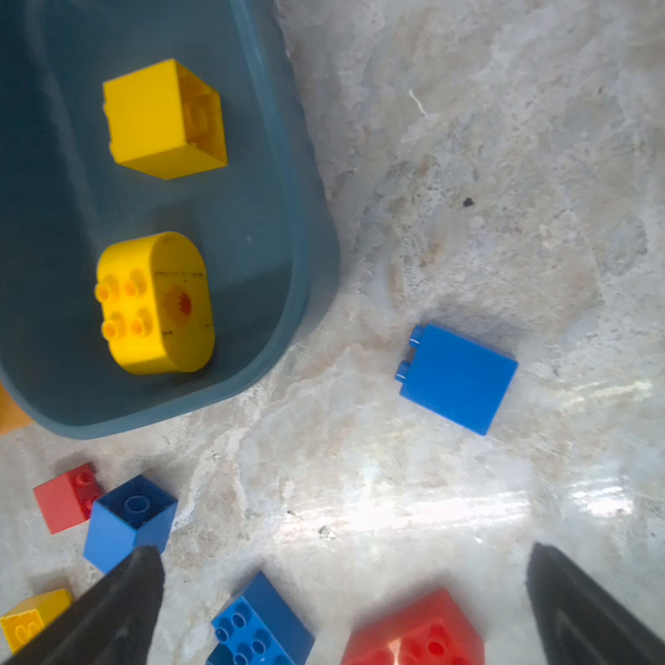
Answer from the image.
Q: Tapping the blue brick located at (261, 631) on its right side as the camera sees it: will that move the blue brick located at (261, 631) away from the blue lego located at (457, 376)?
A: Yes
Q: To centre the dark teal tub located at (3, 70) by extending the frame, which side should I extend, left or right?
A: Left
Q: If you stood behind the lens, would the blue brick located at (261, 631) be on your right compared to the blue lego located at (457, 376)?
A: No
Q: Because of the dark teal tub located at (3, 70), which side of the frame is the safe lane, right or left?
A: Right
